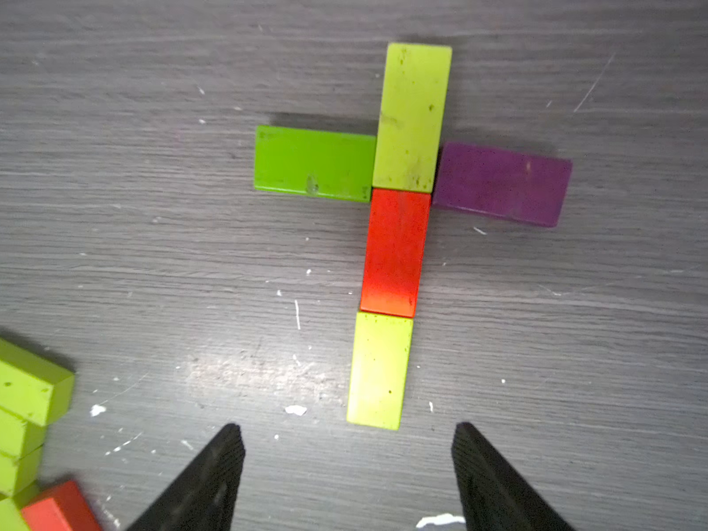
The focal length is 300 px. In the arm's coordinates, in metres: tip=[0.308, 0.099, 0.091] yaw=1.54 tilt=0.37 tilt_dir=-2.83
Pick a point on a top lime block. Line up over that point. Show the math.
Top lime block: at (417, 63)
Going straight down, the gripper lands at: (371, 357)
Offset right in the picture ≈ 0.019 m
Offset up in the picture ≈ 0.132 m
Picture right, in the arm's axes = (cos(yaw), sin(yaw)) = (cos(1.54), sin(1.54)) = (0.031, 1.000)
Picture up, in the arm's axes = (-sin(yaw), cos(yaw)) = (-1.000, 0.031)
Move = offset right * picture right + offset up * picture up = 0.019 * (0.031, 1.000) + 0.132 * (-1.000, 0.031) = (-0.131, 0.023) m
New position = tip + move = (0.308, 0.099) + (-0.131, 0.023) = (0.177, 0.122) m
Distance to move = sqrt((-0.131)^2 + 0.023^2) = 0.133 m
Already lined up (within 0.02 m)? 0.133 >= 0.02, so no
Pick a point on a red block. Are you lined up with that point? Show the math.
Red block: at (399, 209)
Going straight down, the gripper lands at: (371, 357)
Offset right in the picture ≈ 0.013 m
Offset up in the picture ≈ 0.071 m
Picture right, in the arm's axes = (cos(yaw), sin(yaw)) = (cos(1.54), sin(1.54)) = (0.031, 1.000)
Picture up, in the arm's axes = (-sin(yaw), cos(yaw)) = (-1.000, 0.031)
Move = offset right * picture right + offset up * picture up = 0.013 * (0.031, 1.000) + 0.071 * (-1.000, 0.031) = (-0.071, 0.015) m
New position = tip + move = (0.308, 0.099) + (-0.071, 0.015) = (0.237, 0.114) m
Distance to move = sqrt((-0.071)^2 + 0.015^2) = 0.073 m
Lined up (within 0.02 m)? 0.073 >= 0.02, so no
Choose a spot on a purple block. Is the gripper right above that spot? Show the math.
Purple block: at (496, 183)
Going straight down, the gripper lands at: (371, 357)
Offset right in the picture ≈ 0.058 m
Offset up in the picture ≈ 0.082 m
Picture right, in the arm's axes = (cos(yaw), sin(yaw)) = (cos(1.54), sin(1.54)) = (0.031, 1.000)
Picture up, in the arm's axes = (-sin(yaw), cos(yaw)) = (-1.000, 0.031)
Move = offset right * picture right + offset up * picture up = 0.058 * (0.031, 1.000) + 0.082 * (-1.000, 0.031) = (-0.080, 0.061) m
New position = tip + move = (0.308, 0.099) + (-0.080, 0.061) = (0.228, 0.160) m
Distance to move = sqrt((-0.080)^2 + 0.061^2) = 0.101 m
Lined up (within 0.02 m)? 0.101 >= 0.02, so no
